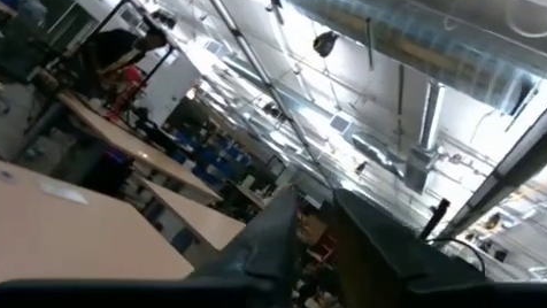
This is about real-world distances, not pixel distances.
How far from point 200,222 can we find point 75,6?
410.7cm

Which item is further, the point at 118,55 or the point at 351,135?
the point at 351,135

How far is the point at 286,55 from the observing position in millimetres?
5219

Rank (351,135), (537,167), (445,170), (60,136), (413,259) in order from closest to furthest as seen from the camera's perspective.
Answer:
1. (413,259)
2. (537,167)
3. (60,136)
4. (445,170)
5. (351,135)

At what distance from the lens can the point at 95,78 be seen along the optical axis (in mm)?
3615

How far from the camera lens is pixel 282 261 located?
66 mm

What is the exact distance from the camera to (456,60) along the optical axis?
252.3 centimetres

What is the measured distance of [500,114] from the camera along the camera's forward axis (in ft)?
9.637

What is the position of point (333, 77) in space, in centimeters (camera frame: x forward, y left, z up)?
(498.8, -81.7, 103.5)

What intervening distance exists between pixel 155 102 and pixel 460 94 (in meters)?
3.749

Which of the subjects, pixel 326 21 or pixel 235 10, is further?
pixel 235 10

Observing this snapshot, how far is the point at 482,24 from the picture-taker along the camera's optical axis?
2.417 metres

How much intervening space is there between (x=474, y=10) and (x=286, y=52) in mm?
2946

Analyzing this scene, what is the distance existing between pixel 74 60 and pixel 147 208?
1.583m

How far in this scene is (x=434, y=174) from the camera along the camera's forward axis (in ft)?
16.430

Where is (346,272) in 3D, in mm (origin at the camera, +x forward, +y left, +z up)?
(89, -17, -28)

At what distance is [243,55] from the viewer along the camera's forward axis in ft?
18.194

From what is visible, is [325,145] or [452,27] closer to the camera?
[452,27]

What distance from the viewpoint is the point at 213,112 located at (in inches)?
214.38

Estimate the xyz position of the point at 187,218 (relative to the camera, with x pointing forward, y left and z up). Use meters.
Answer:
(2.367, 0.535, -0.405)

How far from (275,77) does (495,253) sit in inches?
160.56

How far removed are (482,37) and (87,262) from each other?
8.437ft

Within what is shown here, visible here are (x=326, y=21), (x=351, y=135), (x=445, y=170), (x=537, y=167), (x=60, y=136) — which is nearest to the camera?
(x=537, y=167)
